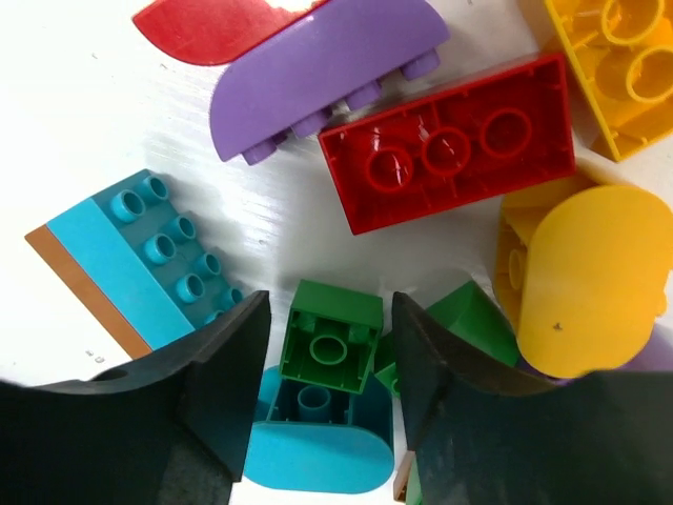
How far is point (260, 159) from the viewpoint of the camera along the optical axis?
0.363 ft

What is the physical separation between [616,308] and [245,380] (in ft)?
0.351

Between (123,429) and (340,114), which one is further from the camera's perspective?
(340,114)

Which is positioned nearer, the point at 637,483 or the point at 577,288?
the point at 637,483

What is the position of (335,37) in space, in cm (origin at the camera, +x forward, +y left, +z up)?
(9.2, 0.2, 4.7)

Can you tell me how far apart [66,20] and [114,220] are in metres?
0.063

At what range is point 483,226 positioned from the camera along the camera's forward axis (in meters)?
0.142

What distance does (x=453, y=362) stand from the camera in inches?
3.33

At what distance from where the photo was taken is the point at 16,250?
0.525 ft

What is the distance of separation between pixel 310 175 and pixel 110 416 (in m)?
0.100

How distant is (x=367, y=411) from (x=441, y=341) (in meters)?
0.074

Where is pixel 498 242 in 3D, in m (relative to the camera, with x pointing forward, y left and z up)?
(0.144, -0.053, 0.002)

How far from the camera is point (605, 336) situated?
12.2cm

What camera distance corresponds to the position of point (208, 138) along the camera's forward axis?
135mm

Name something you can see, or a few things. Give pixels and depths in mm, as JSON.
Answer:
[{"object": "green brick", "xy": [337, 340], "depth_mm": 150}]

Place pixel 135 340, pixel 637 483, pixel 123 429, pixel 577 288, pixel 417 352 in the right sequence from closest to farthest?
pixel 637 483
pixel 123 429
pixel 417 352
pixel 577 288
pixel 135 340

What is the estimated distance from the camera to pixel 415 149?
0.373 feet

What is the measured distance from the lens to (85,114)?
13.5 centimetres
